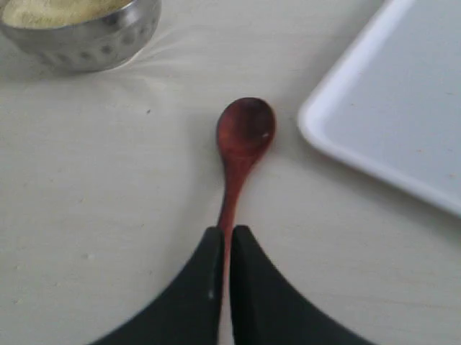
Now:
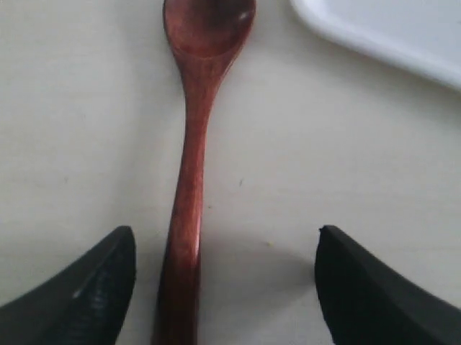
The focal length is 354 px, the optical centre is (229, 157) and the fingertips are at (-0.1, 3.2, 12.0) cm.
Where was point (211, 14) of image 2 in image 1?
[247, 131]
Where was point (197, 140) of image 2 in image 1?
[231, 207]
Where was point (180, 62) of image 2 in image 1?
[224, 159]
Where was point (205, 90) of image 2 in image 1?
[239, 177]
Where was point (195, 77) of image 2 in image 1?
[233, 169]
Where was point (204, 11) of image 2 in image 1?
[243, 130]
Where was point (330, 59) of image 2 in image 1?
[325, 167]
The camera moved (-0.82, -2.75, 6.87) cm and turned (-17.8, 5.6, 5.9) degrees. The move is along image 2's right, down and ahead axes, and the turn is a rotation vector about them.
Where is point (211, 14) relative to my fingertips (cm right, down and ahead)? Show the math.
Match in image 1: (247, 131)
Lens distortion: small
With the camera's turn undone = (247, 131) rotated by (17.8, -5.6, -5.9) degrees = (203, 14)
Disparity in x = 203 - 211 = -8 px, too small to triangulate
Estimated depth ~ 15.8 cm
Right of the camera = (x - centre x) * depth / focal length = (211 - 229) * 15.8 / 354 = -0.8 cm
Down from the camera = (y - centre y) * depth / focal length = (14 - 157) * 15.8 / 354 = -6.4 cm
Offset = (right, down, depth) - fingertips = (-0.8, -6.4, 15.8) - (-0.1, 3.2, 12.0) = (-0.7, -9.6, 3.8) cm
Between the fingers? no
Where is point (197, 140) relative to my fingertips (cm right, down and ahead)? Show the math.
Match in image 1: (231, 207)
Lens distortion: small
With the camera's turn undone = (231, 207) rotated by (17.8, -5.6, -5.9) degrees = (195, 98)
Disparity in y = 98 - 140 = -42 px
Pixels from centre = 98 - 157 = -59 px
Depth = (focal length * move down - pixels from centre * move ahead) / disparity = (354 * (-2.75) - (-59) * 6.87) / (-42) = (-973.5 - (-405.33)) / (-42) = -568.17 / (-42) = 13.5 cm
Right of the camera = (x - centre x) * depth / focal length = (197 - 229) * 13.5 / 354 = -1.2 cm
Down from the camera = (y - centre y) * depth / focal length = (140 - 157) * 13.5 / 354 = -0.6 cm
Offset = (right, down, depth) - fingertips = (-1.2, -0.6, 13.5) - (-0.1, 3.2, 12.0) = (-1.1, -3.8, 1.5) cm
Between the fingers? no
